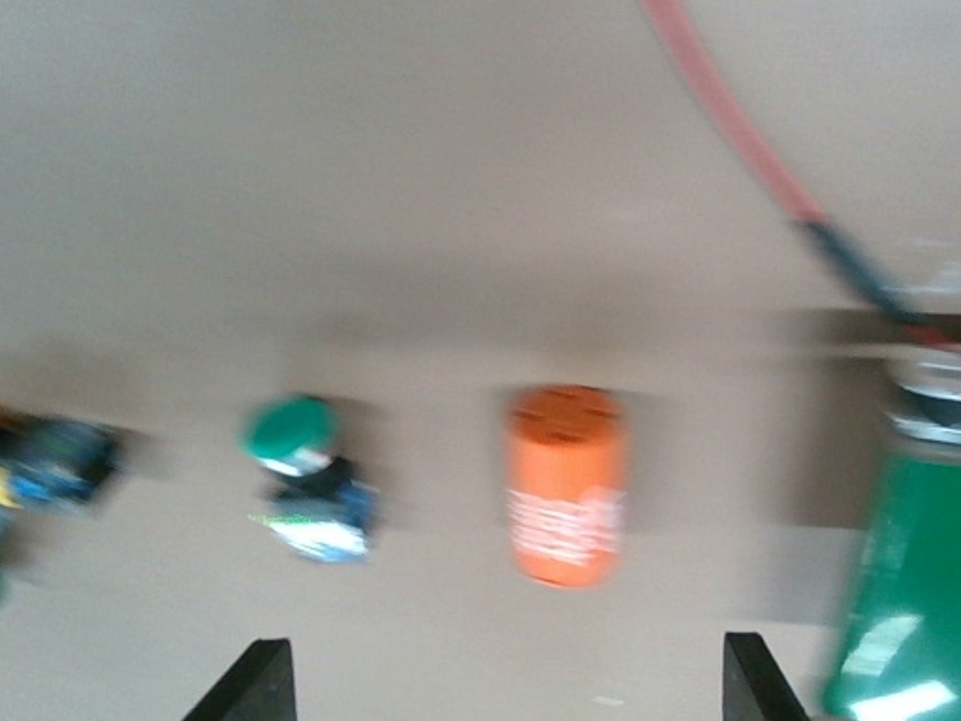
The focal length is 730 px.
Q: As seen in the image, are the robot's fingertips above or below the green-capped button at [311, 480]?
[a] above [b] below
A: [b]
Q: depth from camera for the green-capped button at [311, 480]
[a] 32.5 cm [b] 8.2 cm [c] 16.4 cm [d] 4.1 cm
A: [a]
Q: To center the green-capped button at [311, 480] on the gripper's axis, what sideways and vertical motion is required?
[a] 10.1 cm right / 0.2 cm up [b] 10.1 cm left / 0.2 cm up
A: [b]
